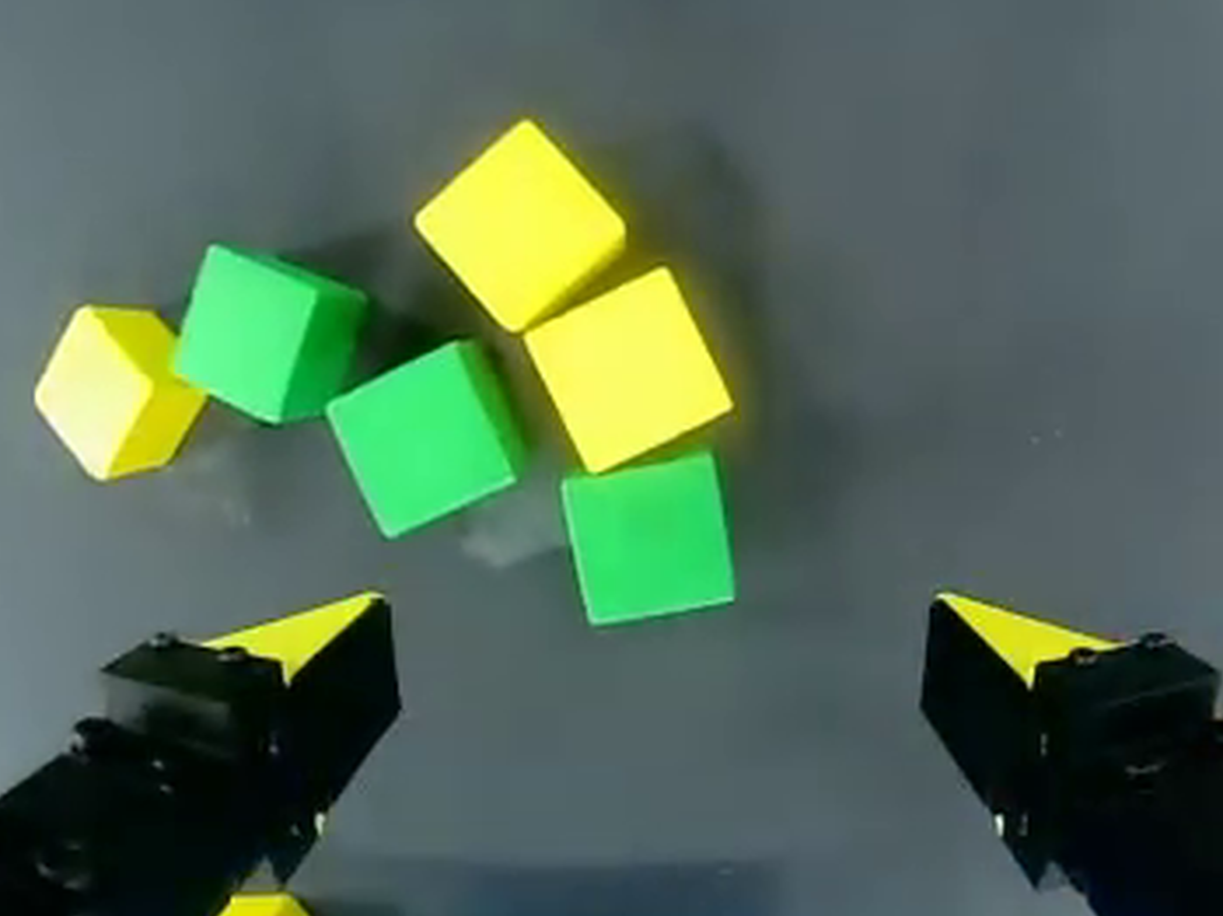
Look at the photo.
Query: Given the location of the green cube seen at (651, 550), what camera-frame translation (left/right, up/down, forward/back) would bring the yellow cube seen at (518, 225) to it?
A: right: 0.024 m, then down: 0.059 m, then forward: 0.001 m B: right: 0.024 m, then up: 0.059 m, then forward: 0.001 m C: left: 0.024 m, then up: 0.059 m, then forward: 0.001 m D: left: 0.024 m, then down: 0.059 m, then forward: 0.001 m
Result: A
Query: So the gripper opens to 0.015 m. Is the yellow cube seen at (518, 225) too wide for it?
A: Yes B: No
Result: A
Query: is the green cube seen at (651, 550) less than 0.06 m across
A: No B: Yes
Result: B
